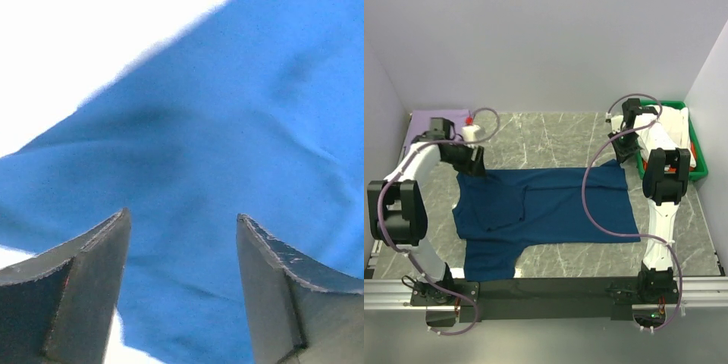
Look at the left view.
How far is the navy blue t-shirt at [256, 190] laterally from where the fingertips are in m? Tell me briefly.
That's 0.060 m to the right.

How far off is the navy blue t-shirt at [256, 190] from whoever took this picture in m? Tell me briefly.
I'd estimate 0.265 m.

